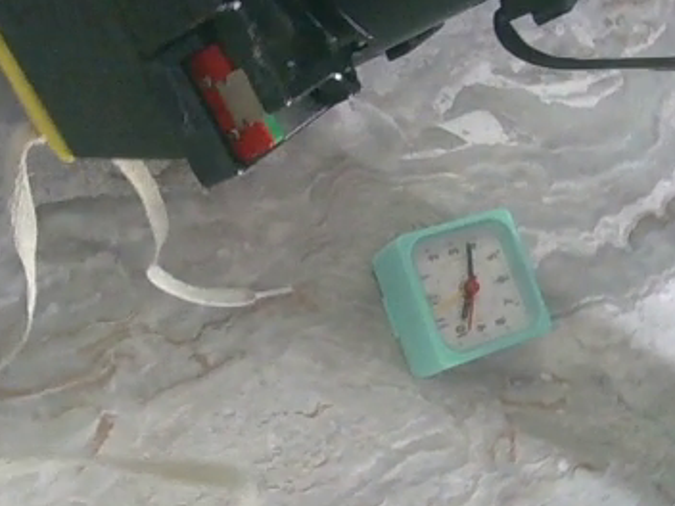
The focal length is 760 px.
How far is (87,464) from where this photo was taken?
28.4 cm

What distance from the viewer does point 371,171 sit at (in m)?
0.364

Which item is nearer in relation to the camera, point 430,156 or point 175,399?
point 175,399

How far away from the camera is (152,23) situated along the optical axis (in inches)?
5.06

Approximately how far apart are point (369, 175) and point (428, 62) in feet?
0.248

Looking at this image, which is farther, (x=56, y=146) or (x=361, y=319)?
(x=361, y=319)

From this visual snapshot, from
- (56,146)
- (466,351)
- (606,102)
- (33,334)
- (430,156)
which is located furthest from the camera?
(606,102)

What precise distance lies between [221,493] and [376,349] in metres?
0.092

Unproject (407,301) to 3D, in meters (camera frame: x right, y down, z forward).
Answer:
(0.030, 0.021, 0.323)

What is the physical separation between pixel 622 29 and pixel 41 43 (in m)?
0.370

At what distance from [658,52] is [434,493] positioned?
29.1cm

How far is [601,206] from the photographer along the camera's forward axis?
0.399 m

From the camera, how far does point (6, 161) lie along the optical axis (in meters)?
0.313

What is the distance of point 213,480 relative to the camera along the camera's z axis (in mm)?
296

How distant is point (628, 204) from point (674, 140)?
0.056 meters

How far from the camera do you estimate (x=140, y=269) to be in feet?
1.036

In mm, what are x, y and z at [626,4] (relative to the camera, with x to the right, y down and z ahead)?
(169, -145, 452)

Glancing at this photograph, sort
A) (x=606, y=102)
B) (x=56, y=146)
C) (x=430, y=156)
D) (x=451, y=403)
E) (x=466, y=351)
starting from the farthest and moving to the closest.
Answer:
(x=606, y=102) > (x=430, y=156) > (x=451, y=403) > (x=466, y=351) > (x=56, y=146)

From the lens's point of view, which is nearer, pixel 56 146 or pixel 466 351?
pixel 56 146

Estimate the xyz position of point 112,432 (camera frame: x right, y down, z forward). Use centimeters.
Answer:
(-8.9, 7.1, 29.1)

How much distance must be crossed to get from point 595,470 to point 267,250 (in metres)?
0.184

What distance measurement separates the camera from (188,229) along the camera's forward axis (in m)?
0.328

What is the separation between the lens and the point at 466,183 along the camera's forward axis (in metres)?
0.378
